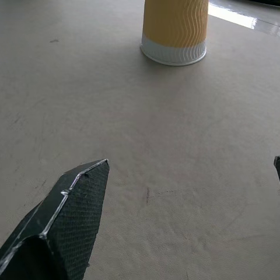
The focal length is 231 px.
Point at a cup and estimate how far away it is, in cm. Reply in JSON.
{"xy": [174, 29], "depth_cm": 21.5}
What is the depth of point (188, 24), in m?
0.21
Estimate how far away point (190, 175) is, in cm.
15.2
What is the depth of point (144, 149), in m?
0.16
